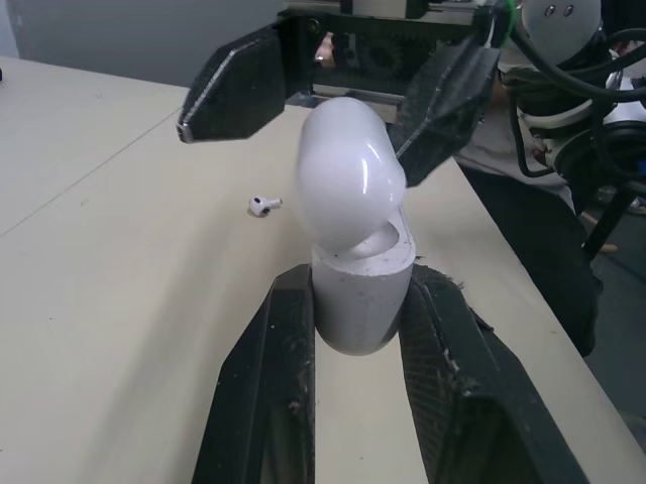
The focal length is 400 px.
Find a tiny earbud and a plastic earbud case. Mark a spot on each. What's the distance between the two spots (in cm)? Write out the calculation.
Tiny earbud: at (264, 204), depth ≈ 34.6 cm
Plastic earbud case: at (352, 243), depth ≈ 7.2 cm
Offset in the image plane ≈ 6.5 cm
Depth offset = 34.6 − 7.2 = 27.4 cm
Distance = √(offset in the image plane² + depth offset²) = √(6.5² + 27.4²) = 28.2 cm
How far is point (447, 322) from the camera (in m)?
0.07
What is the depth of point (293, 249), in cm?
31.3
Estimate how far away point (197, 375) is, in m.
0.21
